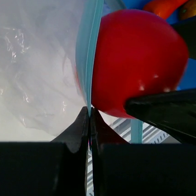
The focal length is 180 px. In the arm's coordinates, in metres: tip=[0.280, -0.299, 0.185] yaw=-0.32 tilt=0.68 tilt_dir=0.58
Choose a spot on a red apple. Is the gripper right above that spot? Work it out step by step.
Red apple: at (136, 63)
Where the gripper would land: (45, 66)
Error right in the picture ≈ 0.014 m
Error up in the picture ≈ 0.046 m
Picture right, in the arm's axes = (cos(yaw), sin(yaw)) = (cos(-0.32), sin(-0.32)) = (0.949, -0.315)
Picture up, in the arm's axes = (-sin(yaw), cos(yaw)) = (0.315, 0.949)
Move = error right · picture right + error up · picture up = 0.014 · (0.949, -0.315) + 0.046 · (0.315, 0.949) = (0.028, 0.039) m
Goal = tip + move = (0.280, -0.299) + (0.028, 0.039) = (0.308, -0.260) m
Length of the move = √(0.028² + 0.039²) = 0.048 m
Lined up (within 0.02 m)? 0.048 ≥ 0.02, so no
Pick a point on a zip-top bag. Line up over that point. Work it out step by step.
Zip-top bag: at (24, 50)
Where the gripper would land: (45, 66)
Error right in the picture ≈ -0.030 m
Error up in the picture ≈ 0.029 m
Picture right, in the arm's axes = (cos(yaw), sin(yaw)) = (cos(-0.32), sin(-0.32)) = (0.949, -0.315)
Picture up, in the arm's axes = (-sin(yaw), cos(yaw)) = (0.315, 0.949)
Move = error right · picture right + error up · picture up = -0.030 · (0.949, -0.315) + 0.029 · (0.315, 0.949) = (-0.019, 0.037) m
Goal = tip + move = (0.280, -0.299) + (-0.019, 0.037) = (0.261, -0.262) m
Length of the move = √((-0.019)² + 0.037²) = 0.042 m
Lined up already (within 0.02 m)? 0.042 ≥ 0.02, so no
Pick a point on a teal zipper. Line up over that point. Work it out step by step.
Teal zipper: at (91, 31)
Where the gripper would land: (45, 66)
Error right in the picture ≈ -0.003 m
Error up in the picture ≈ 0.064 m
Picture right, in the arm's axes = (cos(yaw), sin(yaw)) = (cos(-0.32), sin(-0.32)) = (0.949, -0.315)
Picture up, in the arm's axes = (-sin(yaw), cos(yaw)) = (0.315, 0.949)
Move = error right · picture right + error up · picture up = -0.003 · (0.949, -0.315) + 0.064 · (0.315, 0.949) = (0.017, 0.062) m
Goal = tip + move = (0.280, -0.299) + (0.017, 0.062) = (0.297, -0.237) m
Length of the move = √(0.017² + 0.062²) = 0.064 m
Lined up already (within 0.02 m)? 0.064 ≥ 0.02, so no
